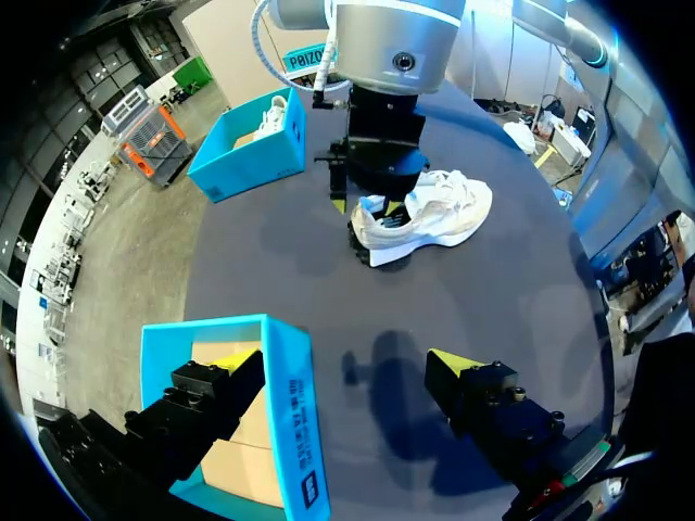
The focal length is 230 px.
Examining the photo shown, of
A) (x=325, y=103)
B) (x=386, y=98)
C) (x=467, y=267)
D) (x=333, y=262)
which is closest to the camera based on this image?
(x=386, y=98)

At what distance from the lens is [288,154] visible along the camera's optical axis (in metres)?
0.503

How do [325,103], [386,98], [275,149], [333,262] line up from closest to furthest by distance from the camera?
[386,98] → [325,103] → [333,262] → [275,149]

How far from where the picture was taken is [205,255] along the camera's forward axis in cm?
51.7

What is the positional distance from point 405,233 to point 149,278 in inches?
97.51

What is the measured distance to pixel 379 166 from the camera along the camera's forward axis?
0.174 metres

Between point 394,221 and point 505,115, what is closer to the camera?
point 394,221

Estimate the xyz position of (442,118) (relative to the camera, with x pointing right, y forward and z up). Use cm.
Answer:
(30.5, 56.7, 46.3)

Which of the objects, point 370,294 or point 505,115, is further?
point 505,115

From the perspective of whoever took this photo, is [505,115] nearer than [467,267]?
No

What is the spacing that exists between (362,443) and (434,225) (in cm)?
36.9

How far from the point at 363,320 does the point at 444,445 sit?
259mm

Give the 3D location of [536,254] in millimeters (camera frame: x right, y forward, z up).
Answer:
(386, 343, 23)

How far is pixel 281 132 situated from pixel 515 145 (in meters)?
0.650

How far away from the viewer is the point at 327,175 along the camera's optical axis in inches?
21.13

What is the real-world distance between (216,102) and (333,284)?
5.578m

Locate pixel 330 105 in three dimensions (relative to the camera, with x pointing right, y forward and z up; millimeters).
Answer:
(-14, 179, 152)

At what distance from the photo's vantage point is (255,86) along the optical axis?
1846 millimetres

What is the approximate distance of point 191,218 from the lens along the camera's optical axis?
185.8 cm

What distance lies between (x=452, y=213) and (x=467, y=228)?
5.0 centimetres

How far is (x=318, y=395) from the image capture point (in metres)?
0.332

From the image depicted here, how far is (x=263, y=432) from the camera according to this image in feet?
1.020

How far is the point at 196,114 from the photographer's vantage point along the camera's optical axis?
11.661 feet
